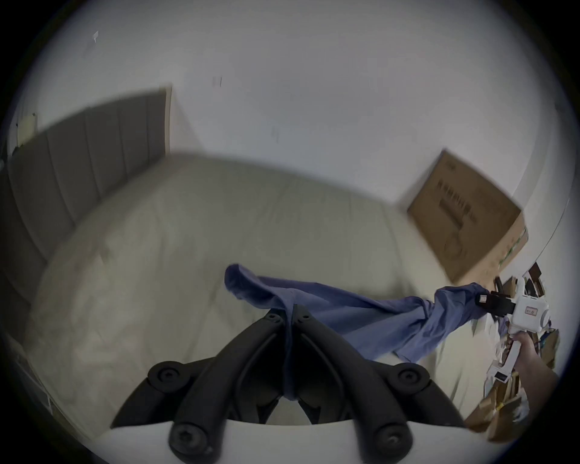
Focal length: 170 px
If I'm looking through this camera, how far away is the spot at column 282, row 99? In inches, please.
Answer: 24.1 inches
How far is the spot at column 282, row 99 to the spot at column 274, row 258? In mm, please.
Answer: 683 millimetres
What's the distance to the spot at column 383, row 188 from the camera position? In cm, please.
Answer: 89.2 centimetres
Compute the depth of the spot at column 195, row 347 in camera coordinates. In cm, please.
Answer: 21.1 centimetres
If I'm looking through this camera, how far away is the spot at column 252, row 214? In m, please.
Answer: 0.503 metres
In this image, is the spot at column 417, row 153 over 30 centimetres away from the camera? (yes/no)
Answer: yes
